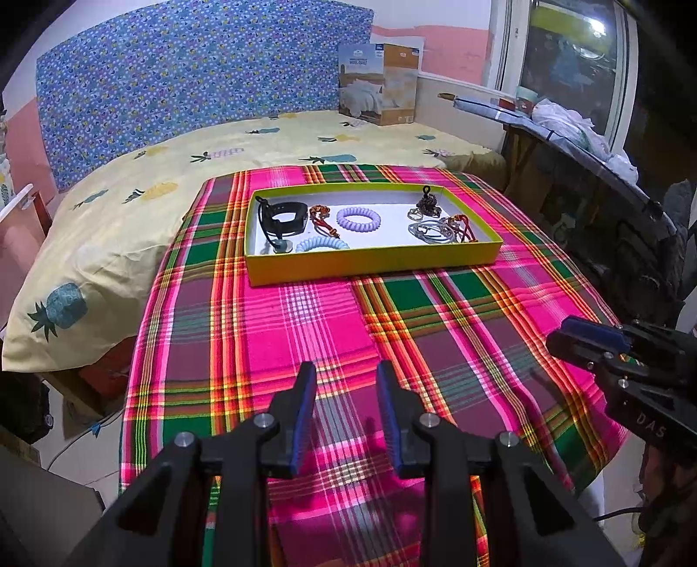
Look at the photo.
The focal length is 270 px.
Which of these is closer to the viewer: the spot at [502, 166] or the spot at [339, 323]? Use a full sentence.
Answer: When the spot at [502, 166] and the spot at [339, 323] are compared by distance to the camera, the closer is the spot at [339, 323].
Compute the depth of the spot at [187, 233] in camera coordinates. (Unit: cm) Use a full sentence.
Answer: From the lens, the spot at [187, 233] is about 28.9 centimetres away.
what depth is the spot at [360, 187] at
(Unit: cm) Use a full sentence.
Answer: The depth of the spot at [360, 187] is 34.3 centimetres.
